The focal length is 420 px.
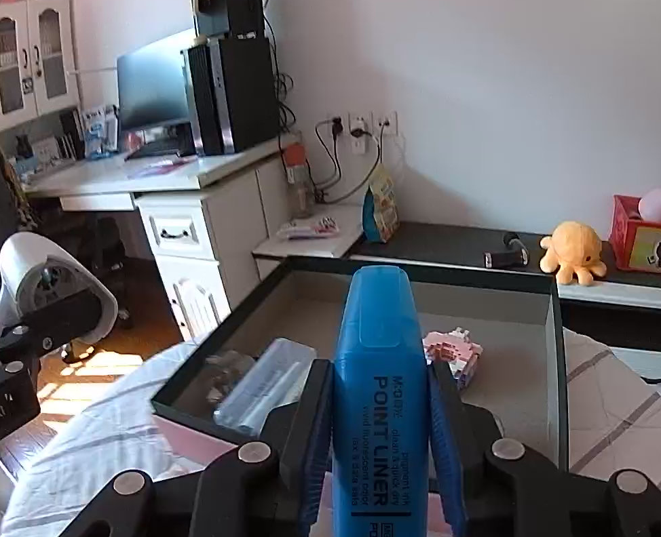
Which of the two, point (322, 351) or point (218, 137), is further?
point (218, 137)

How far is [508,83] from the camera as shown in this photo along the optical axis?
1.097m

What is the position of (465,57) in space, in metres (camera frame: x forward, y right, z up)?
(1.120, 0.398, 0.651)

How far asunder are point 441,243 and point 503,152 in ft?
1.166

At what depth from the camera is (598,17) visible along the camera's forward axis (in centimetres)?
87.2

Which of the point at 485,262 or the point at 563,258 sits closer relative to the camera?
the point at 563,258

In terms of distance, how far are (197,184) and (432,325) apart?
868 mm

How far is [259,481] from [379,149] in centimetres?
138.5

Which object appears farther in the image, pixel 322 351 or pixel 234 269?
pixel 234 269

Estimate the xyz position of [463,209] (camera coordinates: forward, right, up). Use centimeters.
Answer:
(135.0, 44.4, 19.9)

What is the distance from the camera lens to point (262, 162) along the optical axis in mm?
1324

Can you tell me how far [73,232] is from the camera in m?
1.620

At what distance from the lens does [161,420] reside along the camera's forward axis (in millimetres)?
276

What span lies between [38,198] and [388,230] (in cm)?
158.3

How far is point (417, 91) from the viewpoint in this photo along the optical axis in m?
1.236

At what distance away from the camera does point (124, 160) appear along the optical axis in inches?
64.05

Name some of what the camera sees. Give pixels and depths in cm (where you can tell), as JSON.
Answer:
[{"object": "blue highlighter", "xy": [379, 436], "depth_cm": 9.6}, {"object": "clear case", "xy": [270, 382]}]

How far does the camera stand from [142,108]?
1559 millimetres
